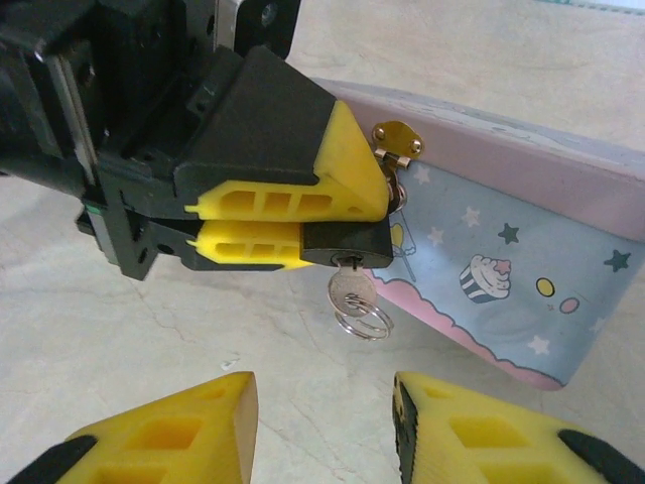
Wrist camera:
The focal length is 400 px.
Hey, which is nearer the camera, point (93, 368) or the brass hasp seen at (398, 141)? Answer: brass hasp seen at (398, 141)
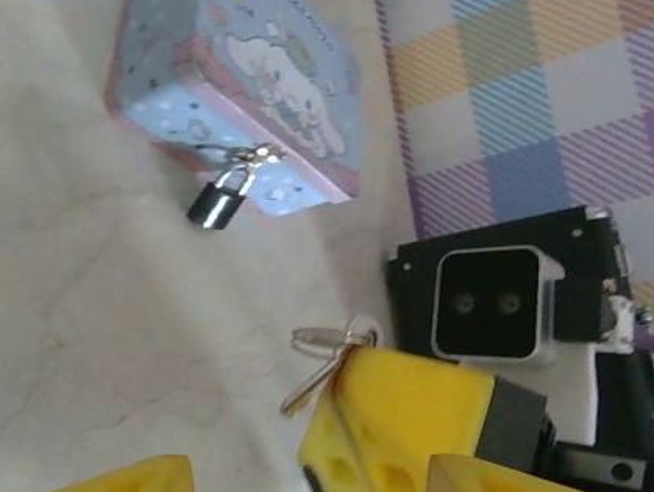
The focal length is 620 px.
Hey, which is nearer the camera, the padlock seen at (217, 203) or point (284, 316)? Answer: padlock seen at (217, 203)
